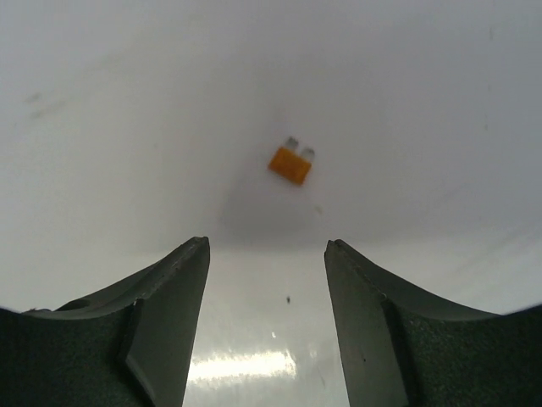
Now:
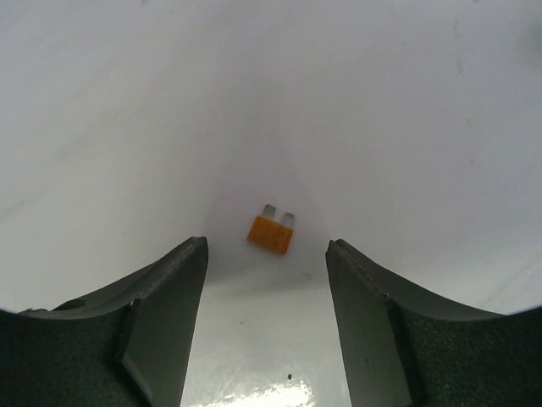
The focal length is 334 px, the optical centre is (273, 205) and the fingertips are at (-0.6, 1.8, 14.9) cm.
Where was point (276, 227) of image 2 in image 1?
[296, 159]
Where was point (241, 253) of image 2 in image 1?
[260, 182]
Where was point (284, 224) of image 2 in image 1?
[304, 157]
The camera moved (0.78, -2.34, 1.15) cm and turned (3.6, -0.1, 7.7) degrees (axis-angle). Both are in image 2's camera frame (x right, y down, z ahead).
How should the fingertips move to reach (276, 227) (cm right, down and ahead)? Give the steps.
Match in image 1: (296, 159)
Lens distortion: small
With the camera's turn undone = (296, 159) rotated by (-3.6, 0.1, -7.7) degrees = (291, 177)
Shift in y = 177 - 227 = -50 px
Pixels from centre = 177 - 205 = -28 px
Depth = (focal length · move down - pixels from centre · move ahead) / shift = (334 · (-2.34) - (-28) · 1.15) / (-50) = (-781.56 - (-32.2)) / (-50) = -749.36 / (-50) = 15.0 cm
Right of the camera = (x - centre x) · depth / focal length = (276 - 273) · 15.0 / 334 = 0.1 cm
Down from the camera = (y - centre y) · depth / focal length = (227 - 205) · 15.0 / 334 = 1.0 cm
Offset = (right, down, depth) - fingertips = (0.1, 1.0, 15.0) - (-0.6, 1.8, 14.9) = (0.7, -0.8, 0.1) cm
Is that point where the fingertips would close? maybe
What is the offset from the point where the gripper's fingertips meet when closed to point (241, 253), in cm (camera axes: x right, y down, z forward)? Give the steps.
Match in image 1: (260, 182)
Lens distortion: small
With the camera's turn undone = (260, 182) rotated by (-3.6, 0.1, -7.7) degrees = (259, 205)
Shift in y = 205 - 253 = -48 px
Pixels from centre = 205 - 205 = 0 px
Depth = (focal length · move down - pixels from centre · move ahead) / shift = (334 · (-2.34) - 0 · 1.15) / (-48) = (-781.56 - 0) / (-48) = -781.56 / (-48) = 16.3 cm
Right of the camera = (x - centre x) · depth / focal length = (241 - 273) · 16.3 / 334 = -1.6 cm
Down from the camera = (y - centre y) · depth / focal length = (253 - 205) · 16.3 / 334 = 2.3 cm
Offset = (right, down, depth) - fingertips = (-1.6, 2.3, 16.3) - (-0.6, 1.8, 14.9) = (-1.0, 0.5, 1.4) cm
Is that point where the fingertips would close? maybe
